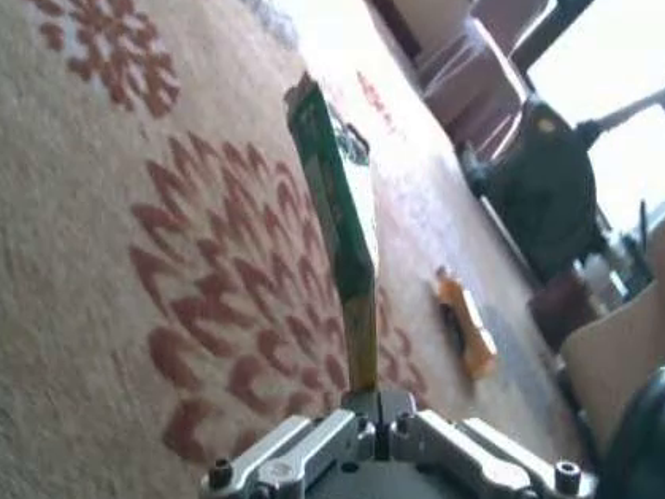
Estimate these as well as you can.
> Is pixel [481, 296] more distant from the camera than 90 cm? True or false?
true
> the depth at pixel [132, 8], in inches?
roughly 26.5 in
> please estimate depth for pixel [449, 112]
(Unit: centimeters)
roughly 274.5 cm
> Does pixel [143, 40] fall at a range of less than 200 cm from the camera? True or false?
true
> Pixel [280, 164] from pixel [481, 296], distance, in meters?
roughly 0.909 m
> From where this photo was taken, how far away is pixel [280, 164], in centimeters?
roughly 81.6 cm
